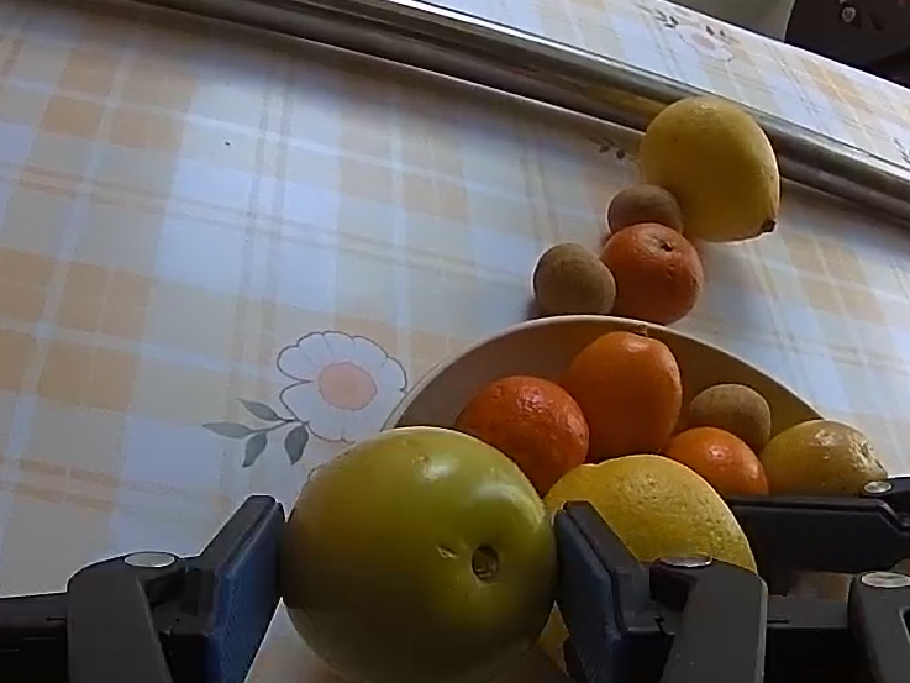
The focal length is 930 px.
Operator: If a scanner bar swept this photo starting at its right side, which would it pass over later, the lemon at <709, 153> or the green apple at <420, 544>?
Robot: The green apple.
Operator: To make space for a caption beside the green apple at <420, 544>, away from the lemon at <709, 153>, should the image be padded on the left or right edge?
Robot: Left.
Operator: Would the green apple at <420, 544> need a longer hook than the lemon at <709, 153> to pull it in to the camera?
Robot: No.
